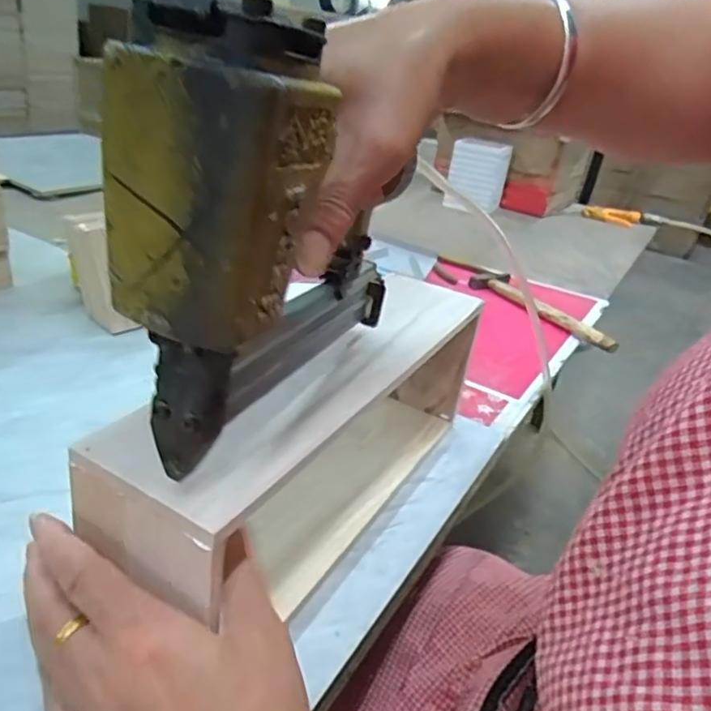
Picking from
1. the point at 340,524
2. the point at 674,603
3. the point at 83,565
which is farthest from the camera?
the point at 340,524

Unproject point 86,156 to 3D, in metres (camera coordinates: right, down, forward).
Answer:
(-0.647, -0.480, 1.407)

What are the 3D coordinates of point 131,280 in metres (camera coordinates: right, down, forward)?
(-0.074, -0.025, 0.195)

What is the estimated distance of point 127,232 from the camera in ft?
0.612

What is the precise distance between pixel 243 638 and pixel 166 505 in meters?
0.063

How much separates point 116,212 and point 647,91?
26.2cm

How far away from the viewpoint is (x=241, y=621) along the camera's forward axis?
256 millimetres

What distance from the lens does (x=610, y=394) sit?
8.344ft

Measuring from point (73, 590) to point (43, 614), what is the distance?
0.028 m

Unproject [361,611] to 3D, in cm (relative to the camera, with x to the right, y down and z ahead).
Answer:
(0.3, 15.5, 37.3)

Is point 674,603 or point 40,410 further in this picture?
point 40,410

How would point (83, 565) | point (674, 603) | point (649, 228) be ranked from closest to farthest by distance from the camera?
1. point (674, 603)
2. point (83, 565)
3. point (649, 228)

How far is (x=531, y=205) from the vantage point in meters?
1.521

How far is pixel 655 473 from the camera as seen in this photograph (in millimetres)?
192

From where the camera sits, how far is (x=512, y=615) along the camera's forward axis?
1.567 ft

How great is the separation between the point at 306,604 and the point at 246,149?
0.290 meters

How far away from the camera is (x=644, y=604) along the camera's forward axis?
0.554ft

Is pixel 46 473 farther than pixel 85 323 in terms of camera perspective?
No

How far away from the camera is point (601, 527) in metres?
0.198

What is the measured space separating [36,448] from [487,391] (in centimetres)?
43.6

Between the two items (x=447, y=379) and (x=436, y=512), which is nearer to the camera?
(x=436, y=512)

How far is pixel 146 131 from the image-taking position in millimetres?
167

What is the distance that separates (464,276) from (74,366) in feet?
2.039
